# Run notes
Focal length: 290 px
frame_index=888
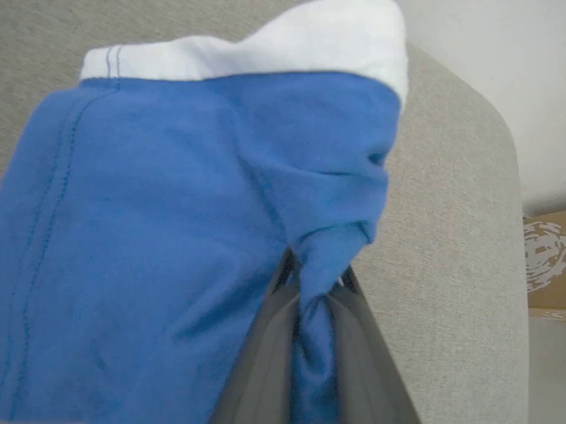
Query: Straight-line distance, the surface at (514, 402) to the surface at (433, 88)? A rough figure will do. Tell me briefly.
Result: I get 31 cm.
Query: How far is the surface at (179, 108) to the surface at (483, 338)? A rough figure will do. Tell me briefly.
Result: The distance is about 27 cm.
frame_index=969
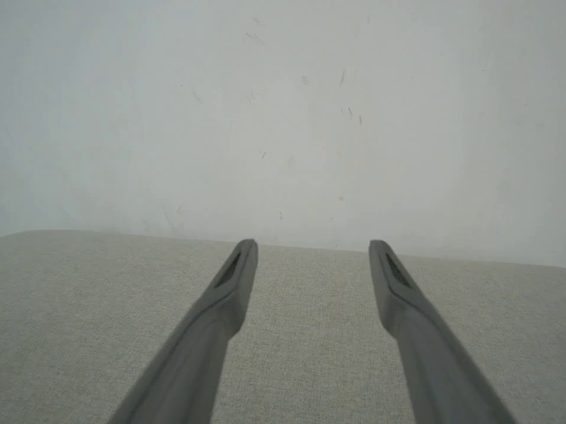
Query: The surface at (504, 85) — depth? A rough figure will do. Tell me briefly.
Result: Depth: 43 cm.
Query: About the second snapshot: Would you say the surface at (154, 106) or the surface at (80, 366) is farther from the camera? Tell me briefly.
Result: The surface at (154, 106) is the more distant one.
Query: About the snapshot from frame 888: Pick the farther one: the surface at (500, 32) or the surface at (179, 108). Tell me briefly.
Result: It would be the surface at (500, 32).
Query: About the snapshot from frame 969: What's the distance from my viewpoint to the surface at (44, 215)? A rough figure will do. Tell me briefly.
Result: Approximately 78 cm.
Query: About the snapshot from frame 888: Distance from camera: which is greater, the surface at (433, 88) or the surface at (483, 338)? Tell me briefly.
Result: I'd go with the surface at (433, 88).
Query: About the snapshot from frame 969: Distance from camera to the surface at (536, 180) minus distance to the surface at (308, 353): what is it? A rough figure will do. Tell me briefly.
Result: About 20 cm further away.
